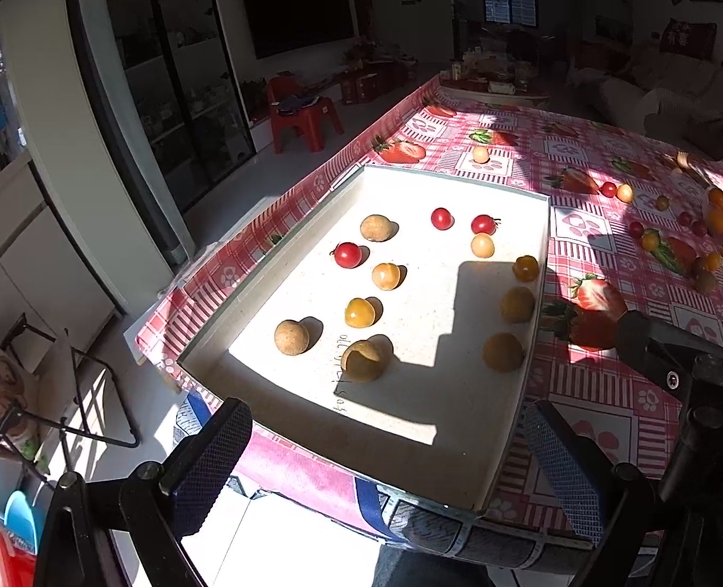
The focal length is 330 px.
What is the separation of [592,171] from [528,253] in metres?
0.26

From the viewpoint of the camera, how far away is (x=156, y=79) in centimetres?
119.2

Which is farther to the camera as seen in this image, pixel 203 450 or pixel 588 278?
pixel 588 278

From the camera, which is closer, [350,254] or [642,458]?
[642,458]

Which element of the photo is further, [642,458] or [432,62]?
[432,62]

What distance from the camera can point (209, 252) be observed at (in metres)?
1.37

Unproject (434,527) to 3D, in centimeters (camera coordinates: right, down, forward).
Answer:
(3.6, 12.2, 13.7)

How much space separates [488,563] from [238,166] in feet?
7.42

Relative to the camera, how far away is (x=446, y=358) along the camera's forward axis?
0.21m

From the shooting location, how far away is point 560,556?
0.348 ft

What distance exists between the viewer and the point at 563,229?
11.36 inches

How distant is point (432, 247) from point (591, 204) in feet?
0.74

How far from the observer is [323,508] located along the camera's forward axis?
162 mm

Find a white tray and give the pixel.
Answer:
[535, 282]

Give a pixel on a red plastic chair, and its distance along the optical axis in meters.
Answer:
(303, 115), 1.867 meters

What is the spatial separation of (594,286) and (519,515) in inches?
7.84

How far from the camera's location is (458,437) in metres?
0.17

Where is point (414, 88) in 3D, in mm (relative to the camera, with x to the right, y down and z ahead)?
(540, -2289, 3133)

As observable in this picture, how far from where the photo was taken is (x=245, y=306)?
0.820ft
